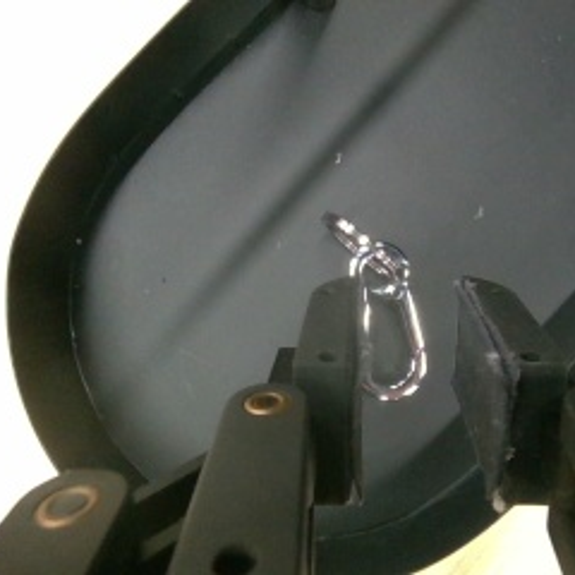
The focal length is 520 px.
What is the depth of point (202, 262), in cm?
16.2
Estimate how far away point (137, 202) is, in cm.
16.1
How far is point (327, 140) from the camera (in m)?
0.164
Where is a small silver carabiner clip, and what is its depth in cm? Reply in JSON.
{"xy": [379, 257], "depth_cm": 16.5}
